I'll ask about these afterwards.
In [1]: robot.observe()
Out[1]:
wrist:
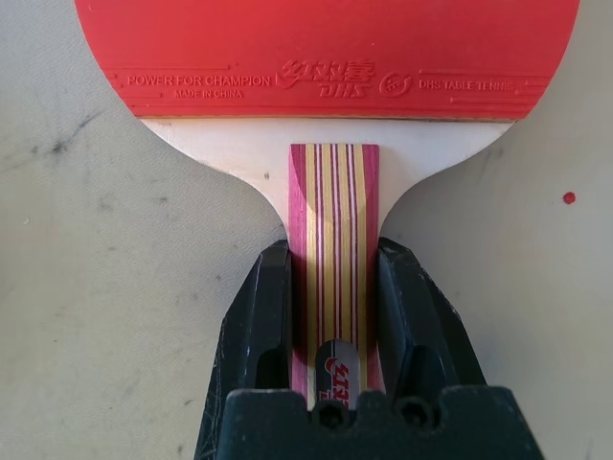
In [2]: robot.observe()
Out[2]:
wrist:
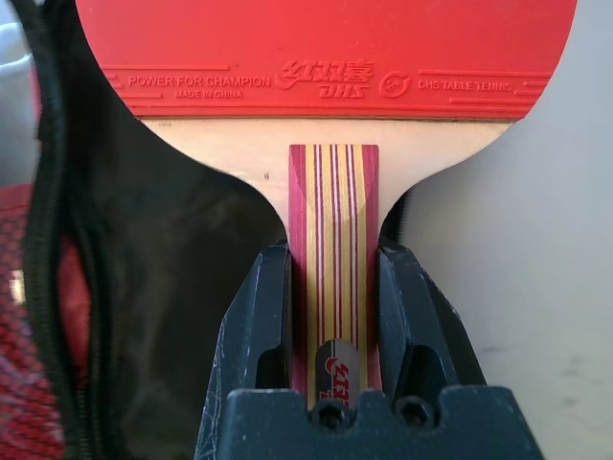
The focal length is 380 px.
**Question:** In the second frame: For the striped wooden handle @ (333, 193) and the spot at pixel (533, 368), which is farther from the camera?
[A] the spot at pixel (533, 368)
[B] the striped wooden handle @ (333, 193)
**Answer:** A

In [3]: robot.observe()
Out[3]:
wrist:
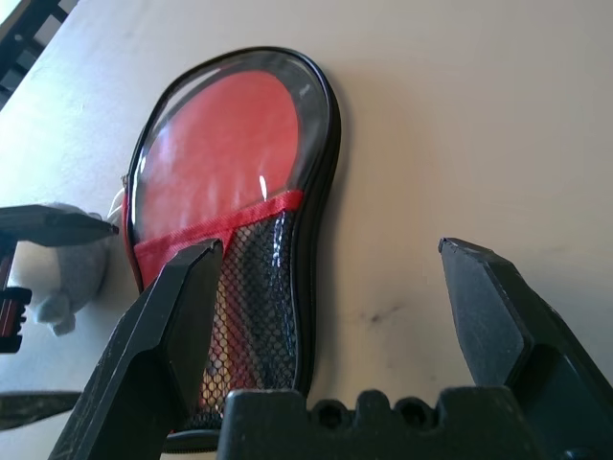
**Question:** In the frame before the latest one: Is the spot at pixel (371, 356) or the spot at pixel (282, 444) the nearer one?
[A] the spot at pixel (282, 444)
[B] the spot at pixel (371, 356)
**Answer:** A

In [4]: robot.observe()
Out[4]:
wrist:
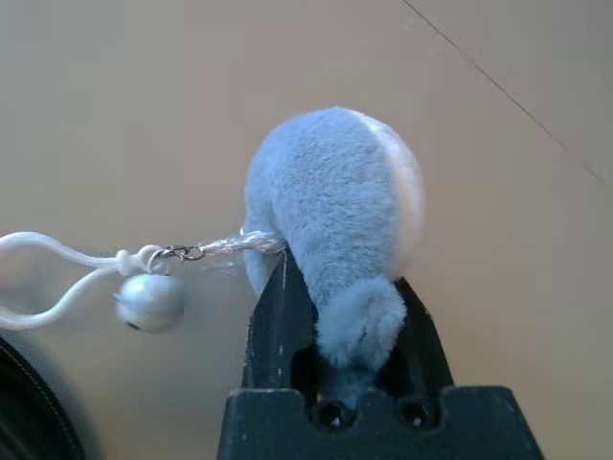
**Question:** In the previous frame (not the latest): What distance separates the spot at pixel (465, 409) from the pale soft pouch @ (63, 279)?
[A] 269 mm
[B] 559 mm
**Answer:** A

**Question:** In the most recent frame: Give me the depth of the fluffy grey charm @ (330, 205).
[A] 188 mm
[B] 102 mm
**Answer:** B

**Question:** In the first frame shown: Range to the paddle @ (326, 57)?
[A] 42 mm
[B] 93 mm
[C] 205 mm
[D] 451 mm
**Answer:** B

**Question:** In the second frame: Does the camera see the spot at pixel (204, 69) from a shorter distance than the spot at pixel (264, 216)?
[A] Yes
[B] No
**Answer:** A

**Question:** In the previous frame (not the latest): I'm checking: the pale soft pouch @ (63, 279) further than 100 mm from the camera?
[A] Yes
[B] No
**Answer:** A

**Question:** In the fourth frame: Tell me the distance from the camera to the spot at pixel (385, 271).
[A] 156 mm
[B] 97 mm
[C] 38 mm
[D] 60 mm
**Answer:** B

